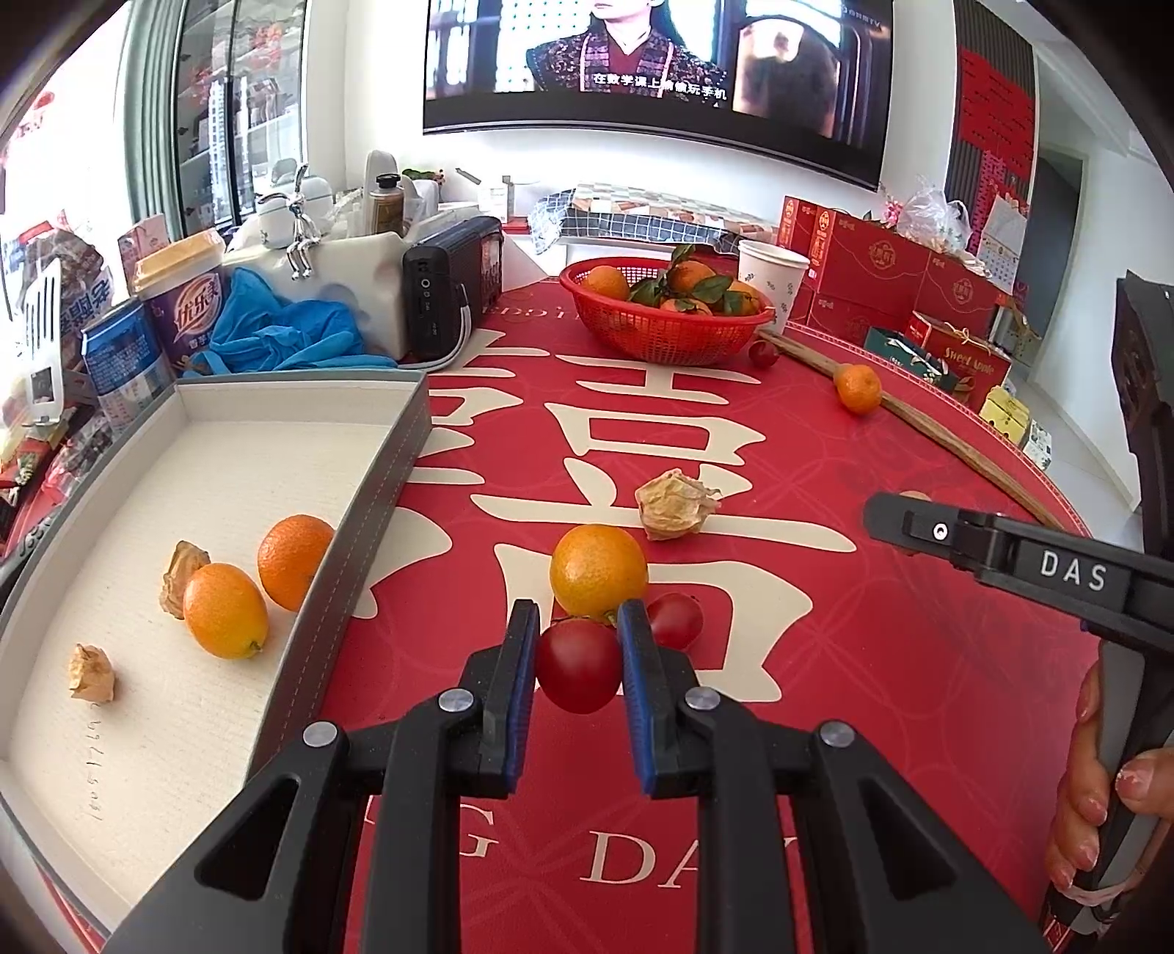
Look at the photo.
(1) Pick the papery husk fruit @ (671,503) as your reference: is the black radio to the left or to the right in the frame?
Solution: Left
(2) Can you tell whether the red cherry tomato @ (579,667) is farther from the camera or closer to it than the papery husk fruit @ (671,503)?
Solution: Closer
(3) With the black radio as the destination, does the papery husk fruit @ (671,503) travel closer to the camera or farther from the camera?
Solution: Farther
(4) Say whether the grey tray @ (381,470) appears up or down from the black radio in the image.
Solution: Down
